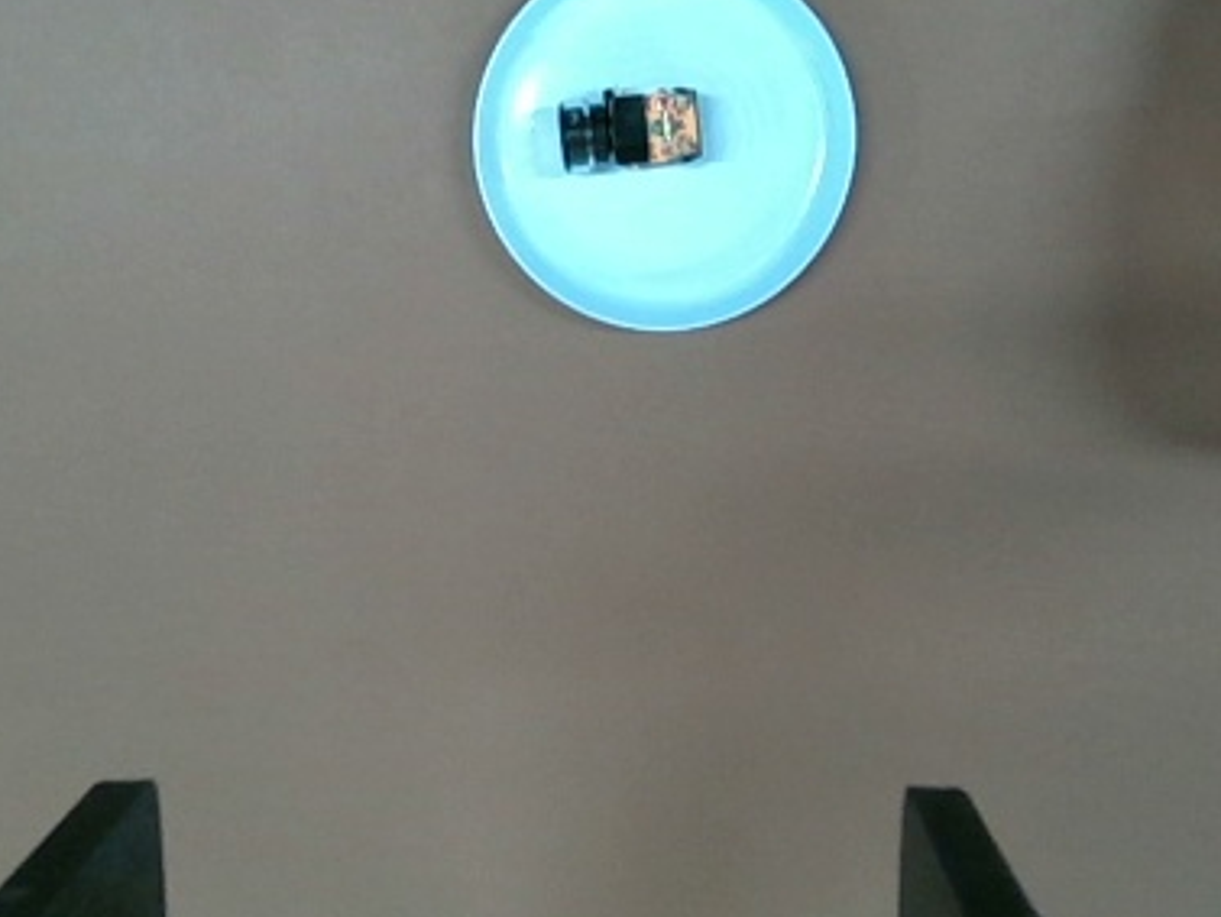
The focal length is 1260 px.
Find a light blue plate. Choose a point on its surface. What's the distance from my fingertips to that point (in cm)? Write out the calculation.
Where the fingertips would meet: at (530, 858), depth ≈ 16.4 cm
Light blue plate: at (681, 247), depth ≈ 63.1 cm
Forward = object depth - fingertip depth = 63.1 - 16.4 = 46.7 cm
Right of the fingertips ≈ 4.6 cm
Down from the fingertips ≈ -13.0 cm
Straight-line distance = sqrt(forward^2 + right^2 + down^2) = sqrt(46.7^2 + 4.6^2 + (-13.0)^2) = 48.7 cm
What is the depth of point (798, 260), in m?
0.62
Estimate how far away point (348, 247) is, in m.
0.64
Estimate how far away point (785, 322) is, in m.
0.64
